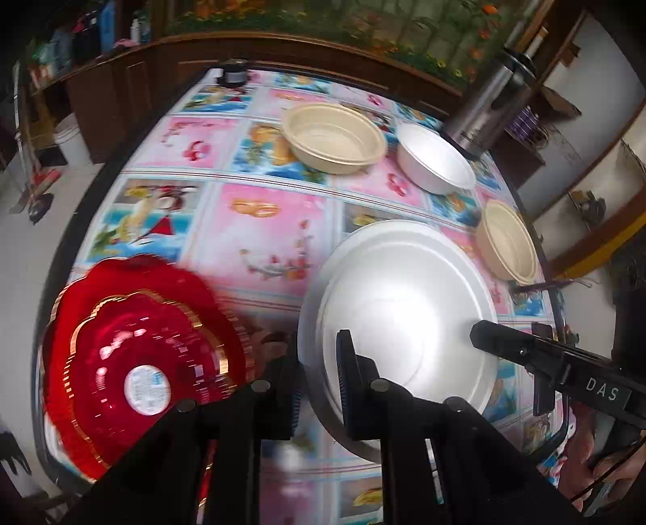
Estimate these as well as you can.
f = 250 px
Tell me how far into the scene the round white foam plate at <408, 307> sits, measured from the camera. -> 5.9 inches.
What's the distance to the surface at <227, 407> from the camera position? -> 2.5 inches.
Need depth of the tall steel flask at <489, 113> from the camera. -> 14.2 inches.
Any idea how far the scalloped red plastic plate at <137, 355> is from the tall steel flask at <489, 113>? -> 27.3 inches.
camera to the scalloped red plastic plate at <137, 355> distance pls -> 6.4 inches.
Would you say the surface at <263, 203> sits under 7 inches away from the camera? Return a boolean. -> False
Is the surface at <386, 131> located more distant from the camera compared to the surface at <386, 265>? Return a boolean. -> True
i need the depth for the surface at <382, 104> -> 18.6 inches.
